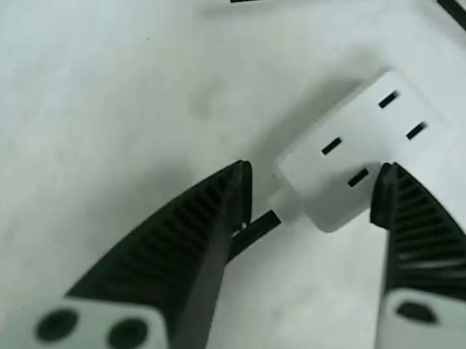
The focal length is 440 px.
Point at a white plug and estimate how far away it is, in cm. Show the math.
Location: (383, 123)
Edges: (282, 221), (418, 94)
Apparent size = √((418 − 282)² + (221 − 94)²) = 186 px
Physical size ≈ 6.7 cm
Distance from the camera = focal length × physical size ÷ apparent size = 440 × 6.7 ÷ 186 = 15.8 cm
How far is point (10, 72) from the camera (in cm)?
18.8
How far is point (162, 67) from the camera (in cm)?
18.3
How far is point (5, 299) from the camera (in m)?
0.17
